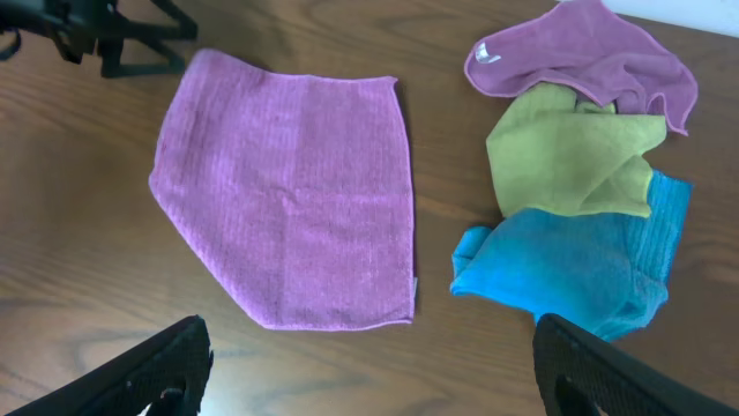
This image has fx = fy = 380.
What's the range from the camera to pixel (x=222, y=338)?
about 37.5 cm

Estimate the distance between the camera and pixel (x=23, y=312).
about 37.5 cm

depth check: pixel (x=651, y=125) beyond pixel (x=531, y=23)? Return a boolean.
false

